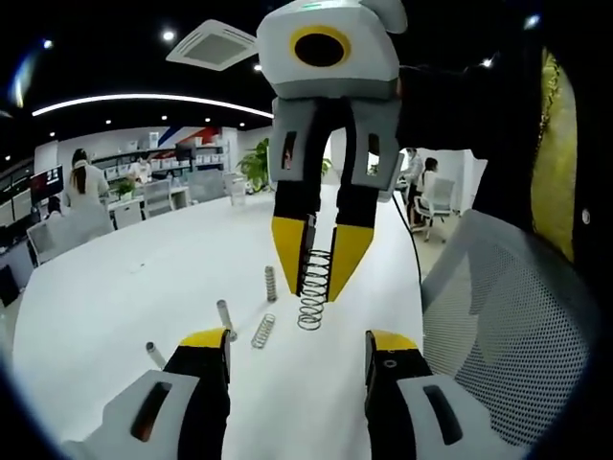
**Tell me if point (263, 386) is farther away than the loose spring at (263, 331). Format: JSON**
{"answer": false}

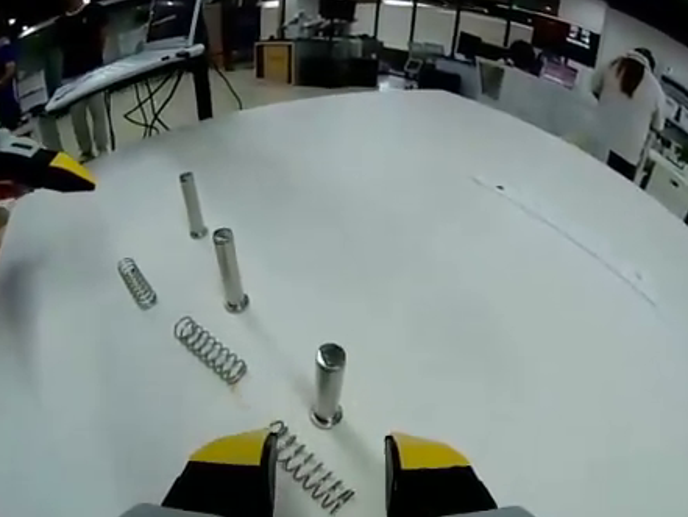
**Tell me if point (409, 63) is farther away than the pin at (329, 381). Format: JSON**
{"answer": true}

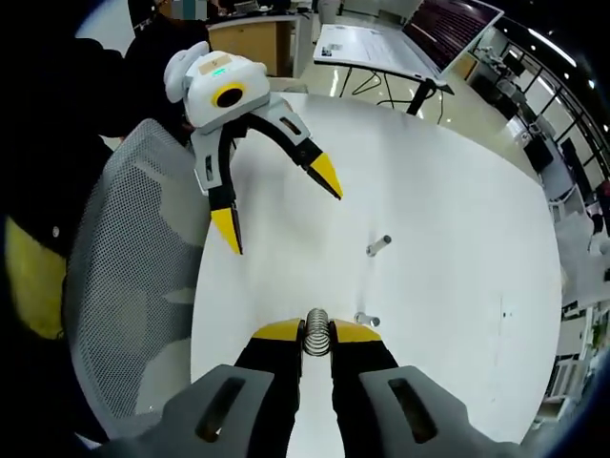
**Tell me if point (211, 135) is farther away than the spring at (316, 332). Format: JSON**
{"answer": true}

